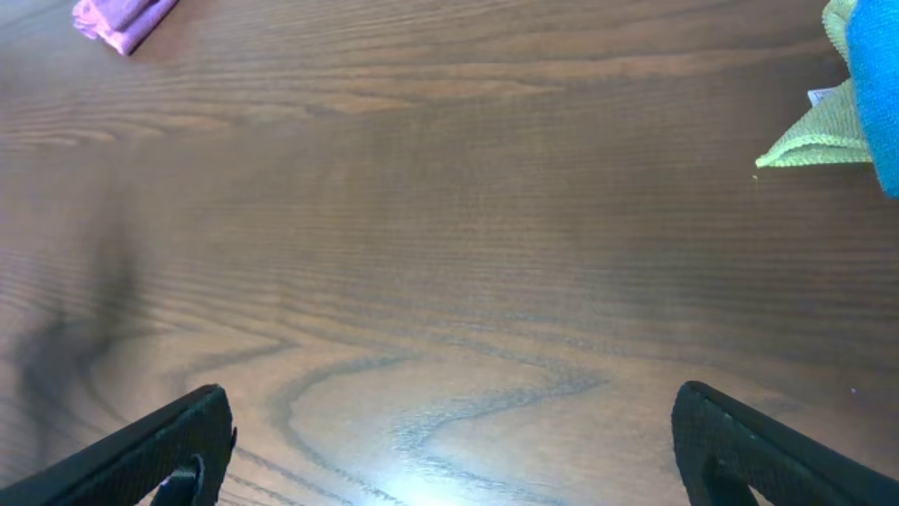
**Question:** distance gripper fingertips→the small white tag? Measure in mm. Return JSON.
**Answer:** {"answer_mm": 268}

